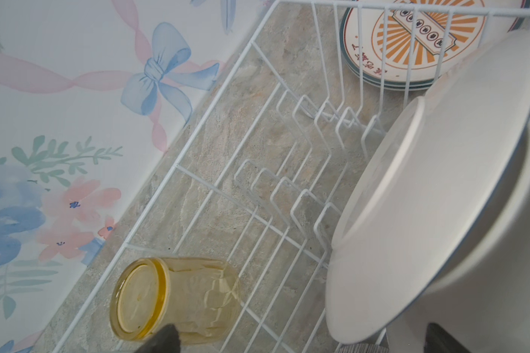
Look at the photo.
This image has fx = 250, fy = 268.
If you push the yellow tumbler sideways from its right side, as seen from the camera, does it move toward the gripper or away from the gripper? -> Away from the gripper
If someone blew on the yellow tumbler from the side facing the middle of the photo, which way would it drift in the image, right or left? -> Left
